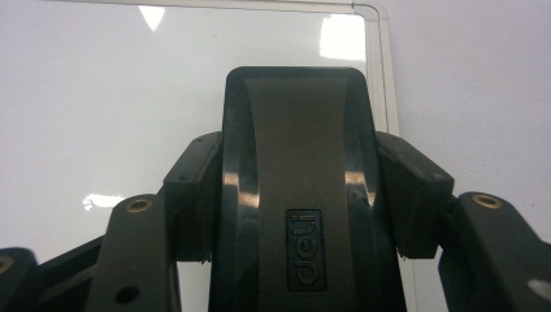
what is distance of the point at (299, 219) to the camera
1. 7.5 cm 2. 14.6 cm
1.
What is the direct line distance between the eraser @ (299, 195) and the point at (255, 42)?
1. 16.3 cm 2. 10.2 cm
1.
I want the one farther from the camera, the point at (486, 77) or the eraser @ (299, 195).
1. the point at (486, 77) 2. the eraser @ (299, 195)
1.
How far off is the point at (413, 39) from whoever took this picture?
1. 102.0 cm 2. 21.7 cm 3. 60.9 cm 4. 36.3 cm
2.
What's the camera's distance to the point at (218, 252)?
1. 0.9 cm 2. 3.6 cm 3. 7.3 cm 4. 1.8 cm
3.
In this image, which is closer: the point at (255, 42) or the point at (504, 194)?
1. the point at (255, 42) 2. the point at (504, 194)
2.
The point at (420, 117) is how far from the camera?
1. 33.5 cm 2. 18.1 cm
2.
